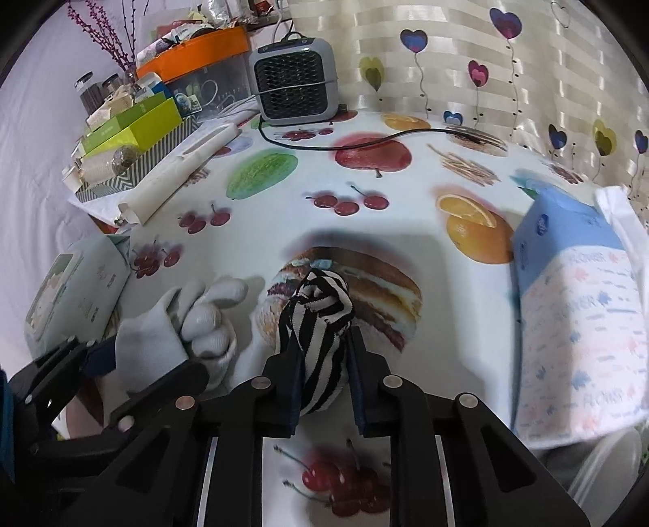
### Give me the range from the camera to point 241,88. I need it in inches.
19.1 inches

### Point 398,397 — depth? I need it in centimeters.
7.1 centimeters

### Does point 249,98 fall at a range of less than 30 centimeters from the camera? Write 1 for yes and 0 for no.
0

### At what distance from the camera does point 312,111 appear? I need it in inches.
11.6 inches

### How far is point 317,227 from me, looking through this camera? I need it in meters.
0.186 meters

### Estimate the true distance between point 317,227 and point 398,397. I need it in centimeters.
14.0 centimeters

